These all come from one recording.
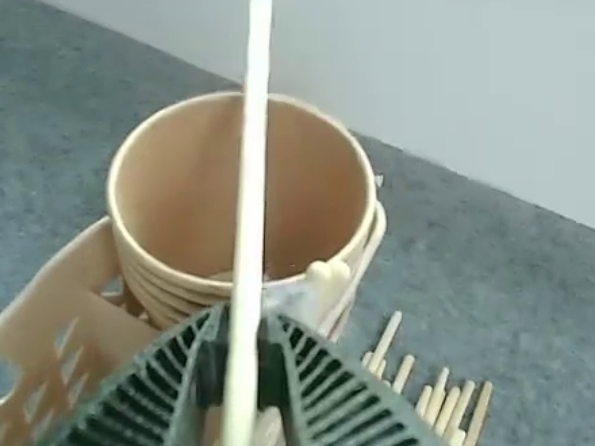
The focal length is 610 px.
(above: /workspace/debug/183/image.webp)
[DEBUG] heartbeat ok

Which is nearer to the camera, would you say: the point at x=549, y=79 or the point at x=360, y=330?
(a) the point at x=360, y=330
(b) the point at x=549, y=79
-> a
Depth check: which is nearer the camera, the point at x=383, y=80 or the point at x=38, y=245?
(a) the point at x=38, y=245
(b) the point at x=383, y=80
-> a
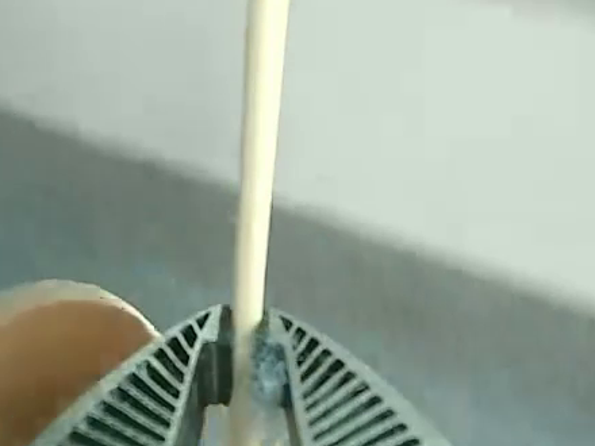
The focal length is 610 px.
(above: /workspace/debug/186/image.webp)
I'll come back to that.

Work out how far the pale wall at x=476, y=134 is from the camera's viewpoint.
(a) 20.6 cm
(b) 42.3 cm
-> b
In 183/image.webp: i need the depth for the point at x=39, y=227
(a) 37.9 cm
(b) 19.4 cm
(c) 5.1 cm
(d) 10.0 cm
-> a
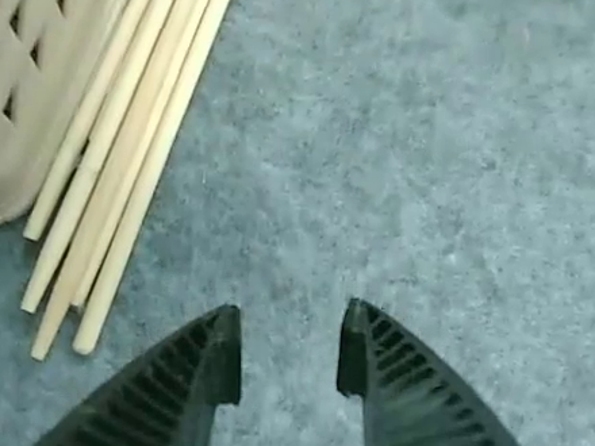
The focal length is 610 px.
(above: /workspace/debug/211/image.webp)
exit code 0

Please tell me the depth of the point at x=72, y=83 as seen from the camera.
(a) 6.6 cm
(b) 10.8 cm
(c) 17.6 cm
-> c
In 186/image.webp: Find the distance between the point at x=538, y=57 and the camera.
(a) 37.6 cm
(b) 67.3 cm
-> a
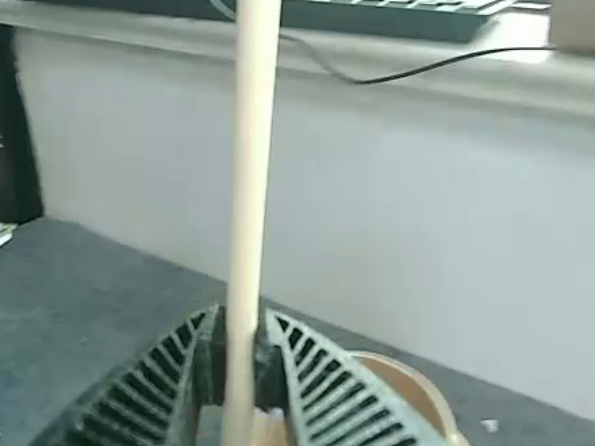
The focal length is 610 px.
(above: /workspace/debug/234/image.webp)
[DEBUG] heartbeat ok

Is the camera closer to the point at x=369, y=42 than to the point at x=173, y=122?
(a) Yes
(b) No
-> a
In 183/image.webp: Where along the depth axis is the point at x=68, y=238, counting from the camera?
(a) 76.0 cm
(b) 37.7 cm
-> b
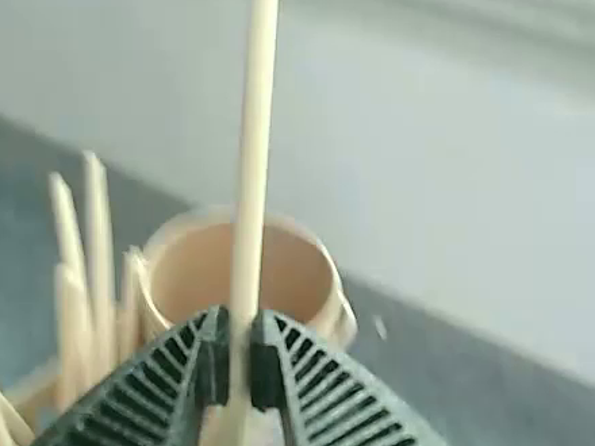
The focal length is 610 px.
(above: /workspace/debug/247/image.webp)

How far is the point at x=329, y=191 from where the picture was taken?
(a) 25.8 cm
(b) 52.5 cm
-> b
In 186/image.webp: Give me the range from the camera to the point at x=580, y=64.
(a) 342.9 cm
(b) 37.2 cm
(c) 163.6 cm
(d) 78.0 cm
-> b
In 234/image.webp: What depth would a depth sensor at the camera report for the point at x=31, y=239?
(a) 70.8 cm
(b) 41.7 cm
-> a
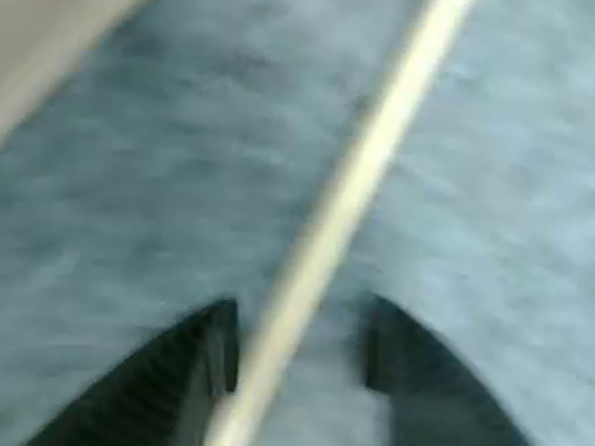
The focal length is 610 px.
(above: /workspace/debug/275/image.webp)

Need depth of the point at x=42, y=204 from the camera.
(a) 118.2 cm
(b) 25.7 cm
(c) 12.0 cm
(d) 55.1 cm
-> c
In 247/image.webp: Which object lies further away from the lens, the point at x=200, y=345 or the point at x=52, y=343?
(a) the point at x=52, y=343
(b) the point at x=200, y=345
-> a
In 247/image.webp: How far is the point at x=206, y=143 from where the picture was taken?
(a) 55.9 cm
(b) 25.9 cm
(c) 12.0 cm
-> a
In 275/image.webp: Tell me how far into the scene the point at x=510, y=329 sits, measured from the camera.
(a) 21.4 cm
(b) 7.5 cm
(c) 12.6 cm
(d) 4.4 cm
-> c
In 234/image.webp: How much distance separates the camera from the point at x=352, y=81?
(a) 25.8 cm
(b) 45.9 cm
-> b
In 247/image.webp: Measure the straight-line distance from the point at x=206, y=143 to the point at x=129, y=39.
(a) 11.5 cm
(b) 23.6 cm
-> a
